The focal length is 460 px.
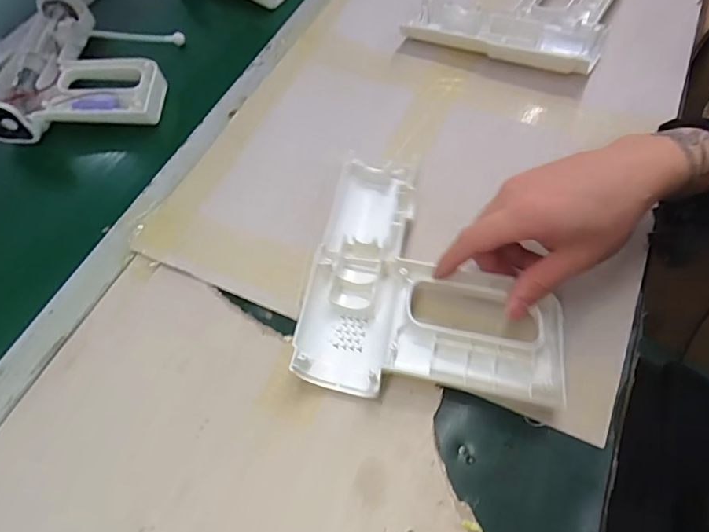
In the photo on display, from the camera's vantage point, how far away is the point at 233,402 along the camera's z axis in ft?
1.138

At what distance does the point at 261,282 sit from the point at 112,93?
299 mm

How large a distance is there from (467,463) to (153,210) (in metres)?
0.347

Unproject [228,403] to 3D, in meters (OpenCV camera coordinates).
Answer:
(-0.090, 0.099, 0.347)

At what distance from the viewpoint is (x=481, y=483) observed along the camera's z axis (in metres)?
0.294

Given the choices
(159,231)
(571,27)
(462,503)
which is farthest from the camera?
(571,27)

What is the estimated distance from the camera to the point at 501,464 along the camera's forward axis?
0.978 feet

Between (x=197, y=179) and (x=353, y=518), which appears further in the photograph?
(x=197, y=179)

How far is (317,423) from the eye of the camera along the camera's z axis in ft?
1.087

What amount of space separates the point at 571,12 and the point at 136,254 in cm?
50.4

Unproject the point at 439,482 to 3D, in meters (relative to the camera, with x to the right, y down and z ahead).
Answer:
(0.056, 0.139, 0.299)

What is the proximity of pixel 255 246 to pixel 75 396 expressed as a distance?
17.4cm

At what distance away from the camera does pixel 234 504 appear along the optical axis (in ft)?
1.029

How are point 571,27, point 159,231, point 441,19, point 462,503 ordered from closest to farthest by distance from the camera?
point 462,503, point 159,231, point 571,27, point 441,19

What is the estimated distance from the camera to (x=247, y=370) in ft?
1.175

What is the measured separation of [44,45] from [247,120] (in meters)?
0.304

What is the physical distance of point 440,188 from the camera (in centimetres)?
40.3

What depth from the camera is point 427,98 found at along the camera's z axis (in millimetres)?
486

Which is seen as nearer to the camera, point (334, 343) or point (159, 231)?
point (334, 343)

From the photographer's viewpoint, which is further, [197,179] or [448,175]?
[197,179]

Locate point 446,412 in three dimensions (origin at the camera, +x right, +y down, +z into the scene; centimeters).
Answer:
(6.5, 10.2, 32.0)

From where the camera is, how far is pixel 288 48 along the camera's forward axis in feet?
1.817

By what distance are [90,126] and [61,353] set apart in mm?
279
